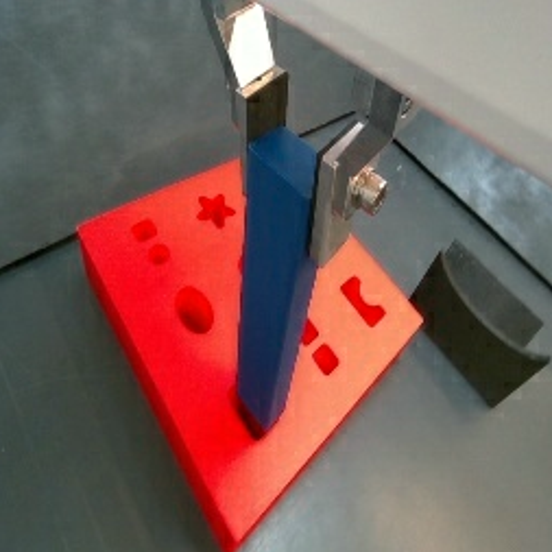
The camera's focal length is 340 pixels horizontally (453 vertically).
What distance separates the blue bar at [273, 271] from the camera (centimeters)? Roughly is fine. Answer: It's 16 cm away.
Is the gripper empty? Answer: No, it isn't.
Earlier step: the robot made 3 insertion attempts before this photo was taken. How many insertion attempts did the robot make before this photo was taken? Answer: The robot made 3 insertion attempts.
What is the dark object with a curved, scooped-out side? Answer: It is a dark grey or black block with a concave curved face.
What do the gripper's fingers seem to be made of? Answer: Mostly metal.
